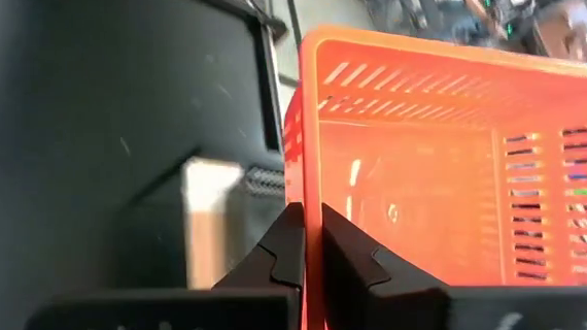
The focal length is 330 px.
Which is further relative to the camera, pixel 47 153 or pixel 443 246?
pixel 47 153

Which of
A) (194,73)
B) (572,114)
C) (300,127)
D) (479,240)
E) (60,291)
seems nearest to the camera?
(300,127)

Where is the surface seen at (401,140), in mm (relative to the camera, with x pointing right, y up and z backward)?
(65, 15, -205)

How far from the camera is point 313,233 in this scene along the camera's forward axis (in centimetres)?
9.1

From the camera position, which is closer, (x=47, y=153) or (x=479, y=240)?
(x=479, y=240)

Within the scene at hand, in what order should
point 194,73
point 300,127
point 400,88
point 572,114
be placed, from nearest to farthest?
point 300,127 < point 400,88 < point 572,114 < point 194,73

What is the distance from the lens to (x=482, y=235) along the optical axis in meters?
0.21

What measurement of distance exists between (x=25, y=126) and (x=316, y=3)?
9.072ft

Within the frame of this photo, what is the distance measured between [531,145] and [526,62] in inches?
3.58

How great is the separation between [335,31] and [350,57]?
15 millimetres

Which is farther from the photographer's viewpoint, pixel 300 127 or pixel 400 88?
pixel 400 88

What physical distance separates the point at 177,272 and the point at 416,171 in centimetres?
32.2

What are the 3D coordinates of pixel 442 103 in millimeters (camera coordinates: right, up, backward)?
(77, 32, -177)

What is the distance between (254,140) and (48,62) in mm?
302

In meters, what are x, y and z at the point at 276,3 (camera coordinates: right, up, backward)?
(-0.038, 0.350, -0.729)

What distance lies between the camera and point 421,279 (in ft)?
0.20

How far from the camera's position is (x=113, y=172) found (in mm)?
397

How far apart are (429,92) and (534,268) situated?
13.1 centimetres

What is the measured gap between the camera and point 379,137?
0.20 meters

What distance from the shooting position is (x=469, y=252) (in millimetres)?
209

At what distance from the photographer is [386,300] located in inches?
1.93

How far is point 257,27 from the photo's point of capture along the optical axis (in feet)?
2.23

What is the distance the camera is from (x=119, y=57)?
17.92 inches
